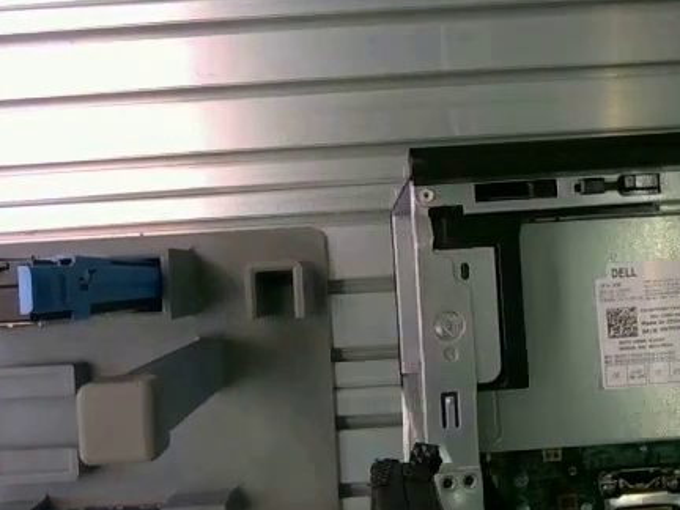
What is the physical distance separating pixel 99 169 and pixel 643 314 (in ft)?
1.003

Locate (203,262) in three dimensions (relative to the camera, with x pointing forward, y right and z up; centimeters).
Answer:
(36.5, -7.9, -0.4)

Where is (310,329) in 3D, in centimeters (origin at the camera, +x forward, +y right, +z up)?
(36.1, -1.6, -4.3)

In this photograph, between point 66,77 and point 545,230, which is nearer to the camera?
point 545,230

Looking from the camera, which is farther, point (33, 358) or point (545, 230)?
point (33, 358)

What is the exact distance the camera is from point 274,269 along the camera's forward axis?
12.76 inches

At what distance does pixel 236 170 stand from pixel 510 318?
220 millimetres

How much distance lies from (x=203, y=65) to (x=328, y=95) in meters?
0.076

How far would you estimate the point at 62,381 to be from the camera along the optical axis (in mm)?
356

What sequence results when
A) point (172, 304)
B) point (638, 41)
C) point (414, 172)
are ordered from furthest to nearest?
point (638, 41) > point (172, 304) > point (414, 172)

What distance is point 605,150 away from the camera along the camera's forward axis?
0.194m

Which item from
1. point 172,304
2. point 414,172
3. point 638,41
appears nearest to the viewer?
point 414,172

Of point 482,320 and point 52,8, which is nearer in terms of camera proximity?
point 482,320

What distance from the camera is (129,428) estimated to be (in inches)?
8.84

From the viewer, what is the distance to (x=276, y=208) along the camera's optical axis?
368mm

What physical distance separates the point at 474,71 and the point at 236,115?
14.3 centimetres

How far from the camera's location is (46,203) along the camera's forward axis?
1.230 ft

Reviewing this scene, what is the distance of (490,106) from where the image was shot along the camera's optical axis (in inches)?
14.28

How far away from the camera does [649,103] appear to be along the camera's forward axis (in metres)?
0.358

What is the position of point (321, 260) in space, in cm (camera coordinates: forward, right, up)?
(36.3, -1.0, -0.3)

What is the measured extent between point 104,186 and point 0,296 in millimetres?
167

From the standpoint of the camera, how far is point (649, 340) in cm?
20.4

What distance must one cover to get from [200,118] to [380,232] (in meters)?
0.126
